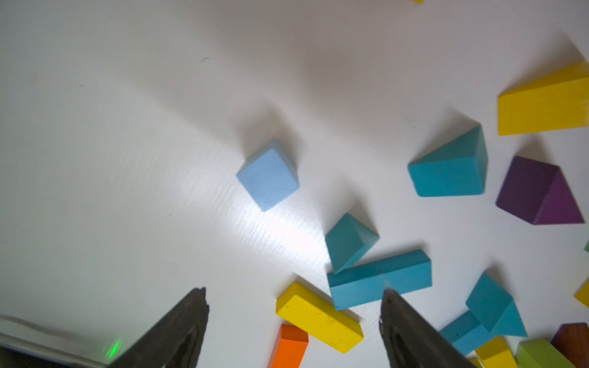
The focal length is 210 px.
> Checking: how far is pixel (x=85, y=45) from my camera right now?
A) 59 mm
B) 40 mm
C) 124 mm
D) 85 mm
C
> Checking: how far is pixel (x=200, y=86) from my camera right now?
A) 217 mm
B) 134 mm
B
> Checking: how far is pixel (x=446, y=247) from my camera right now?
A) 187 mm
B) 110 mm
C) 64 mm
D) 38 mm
A
